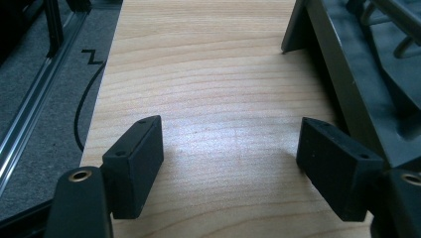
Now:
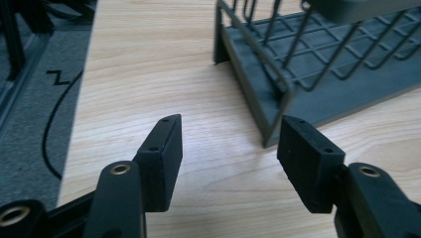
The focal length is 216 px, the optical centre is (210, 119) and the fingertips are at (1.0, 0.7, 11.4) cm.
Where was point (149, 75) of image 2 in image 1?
[192, 64]
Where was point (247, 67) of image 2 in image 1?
[350, 60]
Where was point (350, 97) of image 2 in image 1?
out of view
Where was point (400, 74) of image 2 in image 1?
out of view
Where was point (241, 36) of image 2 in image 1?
[342, 10]
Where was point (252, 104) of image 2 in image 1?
[347, 114]
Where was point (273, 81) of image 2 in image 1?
[396, 91]
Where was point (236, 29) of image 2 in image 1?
[336, 0]
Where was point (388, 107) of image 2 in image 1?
out of view
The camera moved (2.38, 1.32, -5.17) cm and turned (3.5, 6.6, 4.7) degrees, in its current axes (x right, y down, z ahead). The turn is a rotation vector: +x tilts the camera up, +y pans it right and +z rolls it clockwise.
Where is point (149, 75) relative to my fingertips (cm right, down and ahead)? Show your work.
Match in image 1: (192, 64)
Lens distortion: small
Corrected for the turn = (192, 64) rotated by (-3.5, -6.6, -4.7) degrees = (163, 80)
Shift in x = 163 - 149 = 14 px
Pixels from centre = 163 - 210 = -47 px
Depth = (focal length * move right - pixels from centre * move ahead) / shift = (216 * 2.38 - (-47) * (-5.17)) / 14 = (514.08 - 242.99) / 14 = 271.09 / 14 = 19.4 cm
Right of the camera = (x - centre x) * depth / focal length = (149 - 210) * 19.4 / 216 = -5.5 cm
Down from the camera = (y - centre y) * depth / focal length = (75 - 119) * 19.4 / 216 = -4.0 cm
From the fingertips = (right, down, depth) - fingertips = (-5.5, -4.0, 19.4) - (1.0, 0.7, 11.4) = (-6.5, -4.7, 8.0) cm
Between the fingers? no
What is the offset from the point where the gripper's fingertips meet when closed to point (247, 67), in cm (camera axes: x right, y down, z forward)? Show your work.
Match in image 1: (350, 60)
Lens distortion: small
Corrected for the turn = (350, 60) rotated by (-3.5, -6.6, -4.7) degrees = (311, 68)
Shift in x = 311 - 247 = 64 px
Pixels from centre = 311 - 210 = 101 px
Depth = (focal length * move right - pixels from centre * move ahead) / shift = (216 * 2.38 - 101 * (-5.17)) / 64 = (514.08 - (-522.17)) / 64 = 1036.25 / 64 = 16.2 cm
Right of the camera = (x - centre x) * depth / focal length = (247 - 210) * 16.2 / 216 = 2.8 cm
Down from the camera = (y - centre y) * depth / focal length = (67 - 119) * 16.2 / 216 = -3.9 cm
From the fingertips = (right, down, depth) - fingertips = (2.8, -3.9, 16.2) - (1.0, 0.7, 11.4) = (1.8, -4.6, 4.8) cm
Between the fingers? no
